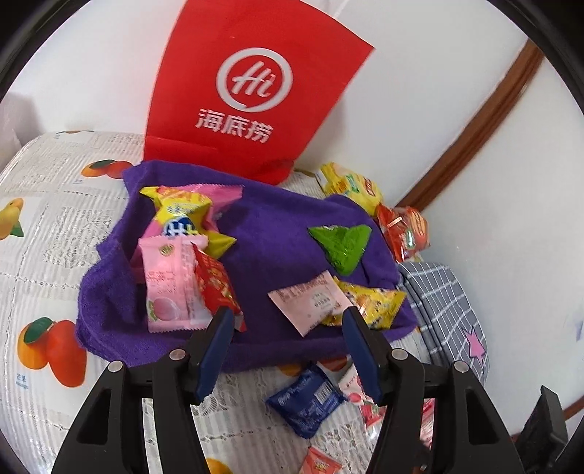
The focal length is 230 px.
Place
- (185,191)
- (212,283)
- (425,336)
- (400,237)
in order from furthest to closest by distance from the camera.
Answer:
(400,237), (425,336), (185,191), (212,283)

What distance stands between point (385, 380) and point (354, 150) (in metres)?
0.492

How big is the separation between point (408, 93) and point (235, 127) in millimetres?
383

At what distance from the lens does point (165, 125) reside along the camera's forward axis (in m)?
0.213

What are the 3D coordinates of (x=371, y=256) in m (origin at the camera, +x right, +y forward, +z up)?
(0.126, 0.323, -0.004)

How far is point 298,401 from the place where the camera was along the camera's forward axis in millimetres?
153

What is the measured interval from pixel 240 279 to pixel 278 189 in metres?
0.139

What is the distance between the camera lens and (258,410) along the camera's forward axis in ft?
0.485

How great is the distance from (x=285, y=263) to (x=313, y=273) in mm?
39

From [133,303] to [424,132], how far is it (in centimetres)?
65.1

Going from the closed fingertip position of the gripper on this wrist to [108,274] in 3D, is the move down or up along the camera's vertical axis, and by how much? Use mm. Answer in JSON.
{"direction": "up", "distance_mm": 21}

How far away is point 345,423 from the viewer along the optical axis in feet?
0.545

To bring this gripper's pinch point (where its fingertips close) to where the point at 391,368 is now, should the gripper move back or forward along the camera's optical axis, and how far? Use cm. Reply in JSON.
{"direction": "back", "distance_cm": 6.2}

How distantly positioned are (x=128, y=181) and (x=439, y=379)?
312mm

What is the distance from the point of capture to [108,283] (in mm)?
112

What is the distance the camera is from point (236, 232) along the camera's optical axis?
25.2cm

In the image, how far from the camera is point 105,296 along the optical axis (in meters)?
0.110

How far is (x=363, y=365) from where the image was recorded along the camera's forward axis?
7.9 centimetres

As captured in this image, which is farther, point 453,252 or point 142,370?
point 453,252

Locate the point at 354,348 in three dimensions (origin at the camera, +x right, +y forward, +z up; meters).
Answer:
(0.030, 0.092, -0.043)

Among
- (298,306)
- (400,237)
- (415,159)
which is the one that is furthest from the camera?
(415,159)

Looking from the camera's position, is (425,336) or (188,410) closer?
(188,410)

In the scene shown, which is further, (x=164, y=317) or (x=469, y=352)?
(x=469, y=352)

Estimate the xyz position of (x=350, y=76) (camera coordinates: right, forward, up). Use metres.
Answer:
(0.078, 0.210, 0.224)

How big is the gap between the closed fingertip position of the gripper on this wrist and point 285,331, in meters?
0.082

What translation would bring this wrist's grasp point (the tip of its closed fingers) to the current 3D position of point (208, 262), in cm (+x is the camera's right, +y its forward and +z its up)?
(-5.7, 2.5, 2.8)

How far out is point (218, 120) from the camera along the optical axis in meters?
0.227
